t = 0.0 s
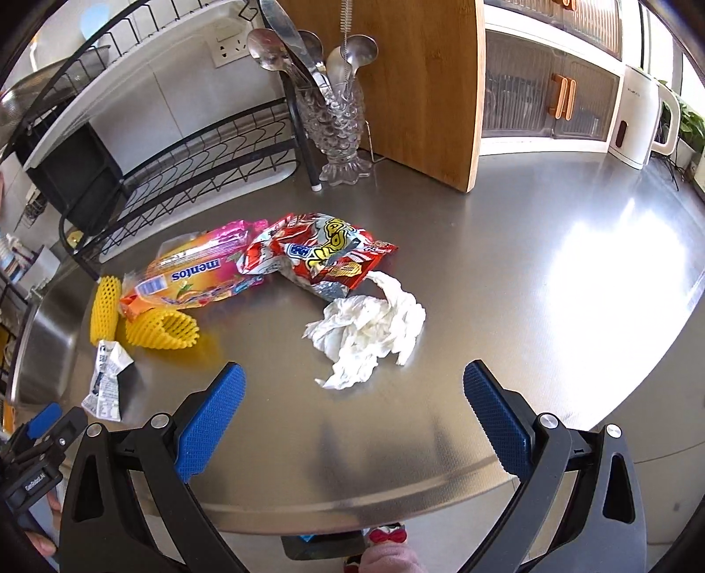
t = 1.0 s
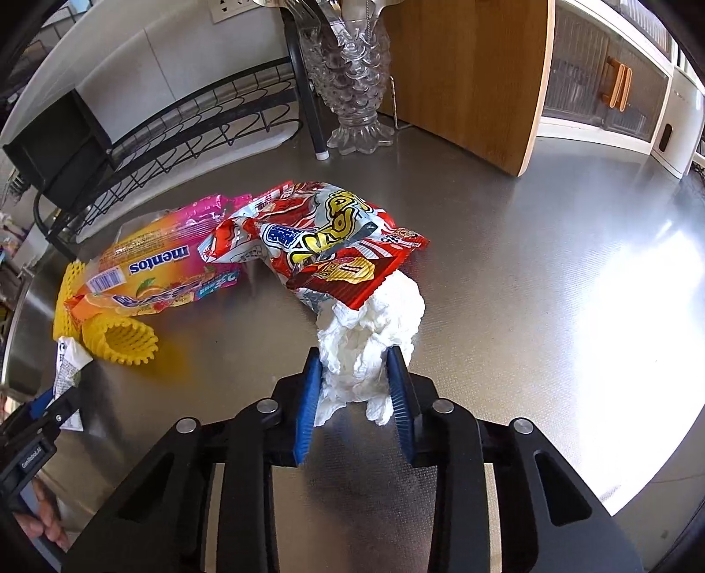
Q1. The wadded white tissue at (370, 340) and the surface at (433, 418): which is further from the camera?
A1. The wadded white tissue at (370, 340).

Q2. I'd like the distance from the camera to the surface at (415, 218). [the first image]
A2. Approx. 259 mm.

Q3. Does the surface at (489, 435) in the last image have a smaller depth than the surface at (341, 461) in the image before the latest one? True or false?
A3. True.

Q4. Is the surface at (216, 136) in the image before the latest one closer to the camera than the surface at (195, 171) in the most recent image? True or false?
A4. False.

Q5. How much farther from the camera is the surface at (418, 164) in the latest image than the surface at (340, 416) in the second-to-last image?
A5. 45 mm.

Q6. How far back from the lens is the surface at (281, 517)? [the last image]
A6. Approx. 94 mm.

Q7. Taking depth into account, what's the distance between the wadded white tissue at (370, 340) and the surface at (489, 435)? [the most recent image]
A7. Approx. 58 mm.

